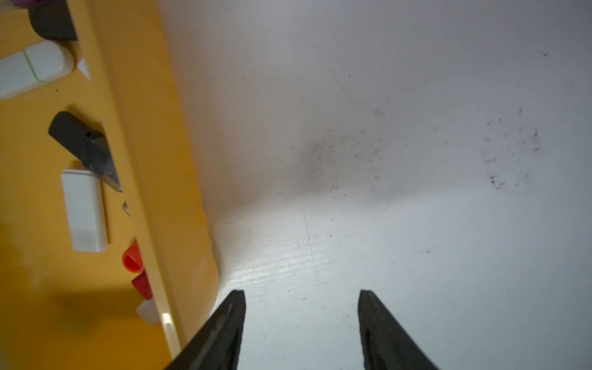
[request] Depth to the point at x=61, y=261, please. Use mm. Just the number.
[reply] 150
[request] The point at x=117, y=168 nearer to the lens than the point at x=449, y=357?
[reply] Yes
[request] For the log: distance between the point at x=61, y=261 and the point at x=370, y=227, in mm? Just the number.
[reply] 223
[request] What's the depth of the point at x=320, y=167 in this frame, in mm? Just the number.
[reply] 134
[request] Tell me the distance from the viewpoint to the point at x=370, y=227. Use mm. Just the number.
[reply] 142
